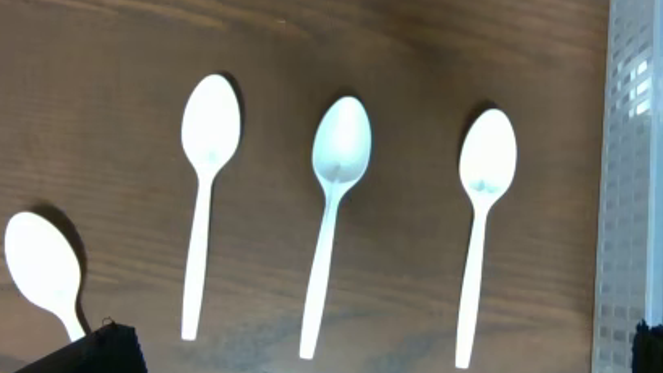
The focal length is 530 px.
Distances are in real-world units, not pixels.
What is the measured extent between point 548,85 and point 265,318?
0.823 feet

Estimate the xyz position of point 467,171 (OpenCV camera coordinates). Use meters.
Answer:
(0.091, -0.010, 0.344)

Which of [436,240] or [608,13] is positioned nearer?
[436,240]

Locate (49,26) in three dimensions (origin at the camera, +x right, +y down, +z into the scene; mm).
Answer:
(-193, -110, 377)

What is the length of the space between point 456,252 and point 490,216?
3.4 centimetres

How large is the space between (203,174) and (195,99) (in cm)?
4.9

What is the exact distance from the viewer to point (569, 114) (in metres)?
0.357

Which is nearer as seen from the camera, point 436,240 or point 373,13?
point 436,240

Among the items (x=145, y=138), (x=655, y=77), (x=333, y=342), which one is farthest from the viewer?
(x=145, y=138)

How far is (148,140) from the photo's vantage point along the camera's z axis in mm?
362

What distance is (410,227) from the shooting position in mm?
347

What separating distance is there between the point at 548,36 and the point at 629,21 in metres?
0.055

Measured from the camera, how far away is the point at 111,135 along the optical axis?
0.363 meters

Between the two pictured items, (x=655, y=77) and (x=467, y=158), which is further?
(x=467, y=158)

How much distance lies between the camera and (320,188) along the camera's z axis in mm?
353

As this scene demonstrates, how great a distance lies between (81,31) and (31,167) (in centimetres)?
9.9

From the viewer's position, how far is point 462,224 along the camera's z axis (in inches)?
13.61

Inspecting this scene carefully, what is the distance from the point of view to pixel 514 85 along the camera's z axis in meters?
0.361

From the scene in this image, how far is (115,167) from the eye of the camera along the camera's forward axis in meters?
0.359

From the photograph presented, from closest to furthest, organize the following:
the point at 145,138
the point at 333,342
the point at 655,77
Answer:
the point at 655,77 < the point at 333,342 < the point at 145,138

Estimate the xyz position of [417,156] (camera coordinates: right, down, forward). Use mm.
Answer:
(59, -20, 354)

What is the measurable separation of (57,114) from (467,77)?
0.280 metres

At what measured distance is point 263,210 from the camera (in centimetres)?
35.2
